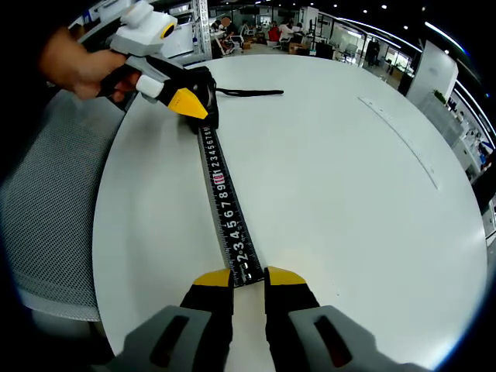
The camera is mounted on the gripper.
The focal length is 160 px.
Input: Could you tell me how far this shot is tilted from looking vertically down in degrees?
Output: 33 degrees
